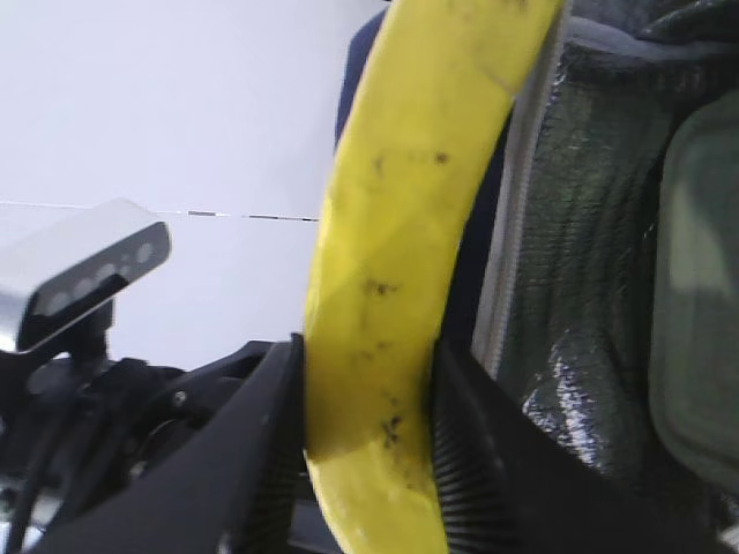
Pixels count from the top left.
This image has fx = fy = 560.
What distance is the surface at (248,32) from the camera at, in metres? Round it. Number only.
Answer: 0.89
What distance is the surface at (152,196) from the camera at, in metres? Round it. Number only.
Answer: 0.86
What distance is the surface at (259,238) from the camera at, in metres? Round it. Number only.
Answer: 0.90
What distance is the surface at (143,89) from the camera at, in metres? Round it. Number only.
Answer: 0.85
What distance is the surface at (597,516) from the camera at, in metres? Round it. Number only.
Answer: 0.06
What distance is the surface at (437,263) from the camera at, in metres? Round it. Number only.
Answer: 0.11
